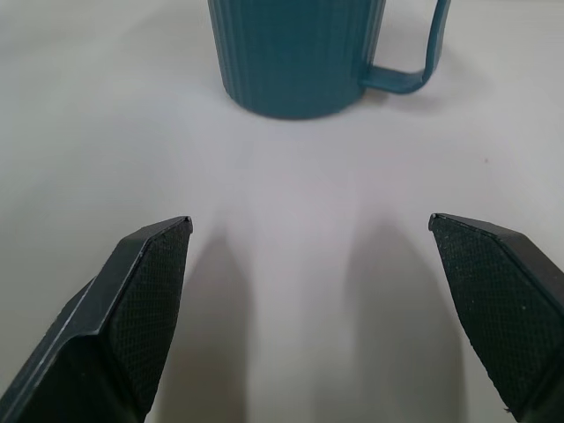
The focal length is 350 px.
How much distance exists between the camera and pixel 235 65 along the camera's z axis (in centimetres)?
14.3

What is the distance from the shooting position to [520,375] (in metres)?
0.064

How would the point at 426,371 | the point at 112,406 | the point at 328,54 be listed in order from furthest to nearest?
1. the point at 328,54
2. the point at 426,371
3. the point at 112,406

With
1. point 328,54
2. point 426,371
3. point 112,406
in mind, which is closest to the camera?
point 112,406

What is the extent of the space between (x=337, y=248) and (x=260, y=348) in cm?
4.1

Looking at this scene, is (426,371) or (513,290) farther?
(426,371)

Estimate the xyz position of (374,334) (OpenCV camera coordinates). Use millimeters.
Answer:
(28, 35, 99)

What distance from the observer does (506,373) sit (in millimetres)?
67

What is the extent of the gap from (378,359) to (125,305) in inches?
2.68

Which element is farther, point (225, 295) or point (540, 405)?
point (225, 295)

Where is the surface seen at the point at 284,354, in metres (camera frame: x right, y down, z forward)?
(0.002, 0.040, 0.096)

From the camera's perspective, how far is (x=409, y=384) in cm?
9.0

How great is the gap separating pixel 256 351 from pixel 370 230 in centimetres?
5.4

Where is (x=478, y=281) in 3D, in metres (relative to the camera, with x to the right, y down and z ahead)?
(0.045, 0.016, 0.077)

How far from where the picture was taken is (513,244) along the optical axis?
0.071 metres

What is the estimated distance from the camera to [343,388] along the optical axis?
0.091 metres

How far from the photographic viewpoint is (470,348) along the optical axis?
9.5cm

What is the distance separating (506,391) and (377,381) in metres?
0.032

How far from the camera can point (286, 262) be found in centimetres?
11.3

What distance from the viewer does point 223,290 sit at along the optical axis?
4.21 inches

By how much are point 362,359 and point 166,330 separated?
0.053m

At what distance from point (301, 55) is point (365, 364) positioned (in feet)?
0.350

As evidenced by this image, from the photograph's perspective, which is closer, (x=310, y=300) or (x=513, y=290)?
(x=513, y=290)
